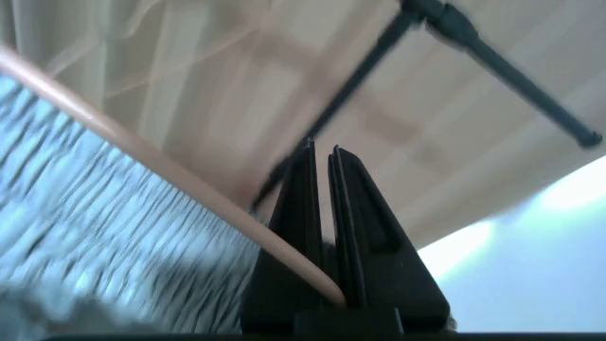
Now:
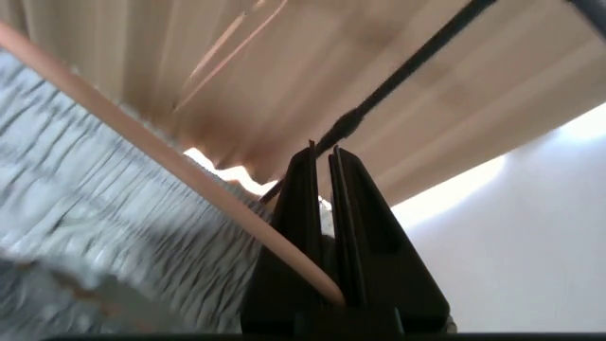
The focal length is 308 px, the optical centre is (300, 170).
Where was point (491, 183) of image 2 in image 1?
[475, 250]
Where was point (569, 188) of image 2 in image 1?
[555, 258]
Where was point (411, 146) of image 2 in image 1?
[391, 206]
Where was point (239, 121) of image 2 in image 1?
[212, 171]
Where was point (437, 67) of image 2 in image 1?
[406, 126]
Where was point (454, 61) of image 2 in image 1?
[422, 120]
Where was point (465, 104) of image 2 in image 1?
[440, 164]
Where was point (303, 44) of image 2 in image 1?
[268, 97]
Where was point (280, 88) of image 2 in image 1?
[250, 140]
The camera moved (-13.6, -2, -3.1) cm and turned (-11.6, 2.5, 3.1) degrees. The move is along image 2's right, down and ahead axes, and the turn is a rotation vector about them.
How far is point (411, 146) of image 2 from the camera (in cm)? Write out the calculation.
Same point in image 1: (391, 206)
Lens distortion: small
Without the rotation = (391, 206) rotated by (11.6, -2.5, -3.1) degrees = (377, 139)
Parallax in x = 377 - 411 = -34 px
Pixels from centre = 377 - 300 = 77 px
Depth = (focal length * move right - pixels from centre * move ahead) / parallax = (308 * (-13.6) - 77 * (-3.1)) / (-34) = (-4188.8 - (-238.7)) / (-34) = -3950.1 / (-34) = 116.2 cm
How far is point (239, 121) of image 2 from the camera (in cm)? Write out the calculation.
Same point in image 1: (212, 171)
Lens distortion: small
Without the rotation = (212, 171) rotated by (11.6, -2.5, -3.1) degrees = (194, 113)
Parallax in x = 194 - 239 = -45 px
Pixels from centre = 194 - 300 = -106 px
Depth = (focal length * move right - pixels from centre * move ahead) / parallax = (308 * (-13.6) - (-106) * (-3.1)) / (-45) = (-4188.8 - 328.6) / (-45) = -4517.4 / (-45) = 100.4 cm
